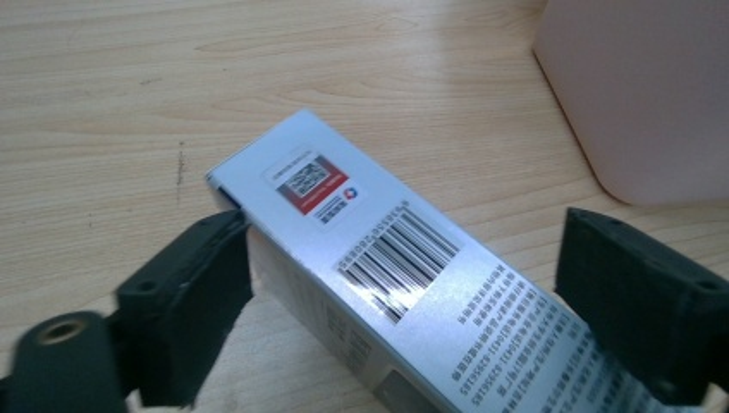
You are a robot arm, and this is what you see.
<question>How far away from the viewer does the small silver carton @ 404,258 sit in millimetres? Digits only.</question>
<answer>95</answer>
<question>So how far away from us is the point at 109,86 in this picture in millimetres? Digits only.</question>
<answer>230</answer>
<question>The point at 502,148 is how far from the camera in millimetres? Digits only.</question>
<answer>219</answer>
<question>Along the viewing direction, how far away is the point at 19,307 in millimetres? Digits only.</question>
<answer>164</answer>
<question>I want the one farther from the camera, the point at 74,124 or the point at 275,355.</question>
<answer>point at 74,124</answer>
<question>farther from camera: the point at 420,136 or the point at 382,260?</question>
<answer>point at 420,136</answer>
